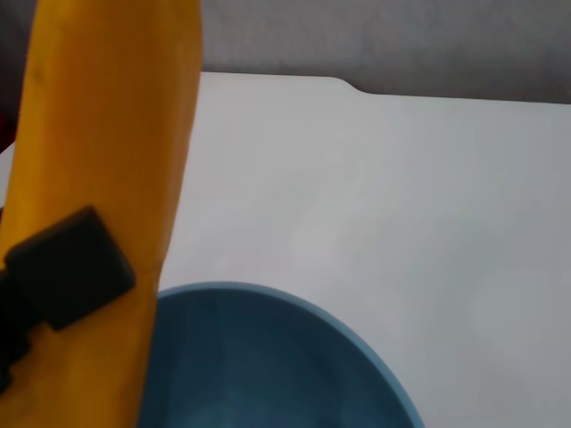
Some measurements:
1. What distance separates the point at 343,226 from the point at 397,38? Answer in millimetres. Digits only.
180
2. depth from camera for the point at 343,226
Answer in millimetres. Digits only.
385
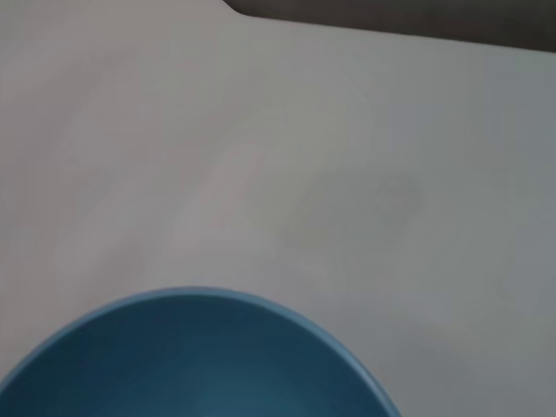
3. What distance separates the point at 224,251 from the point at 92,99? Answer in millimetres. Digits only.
184
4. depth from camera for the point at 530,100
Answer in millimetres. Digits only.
378
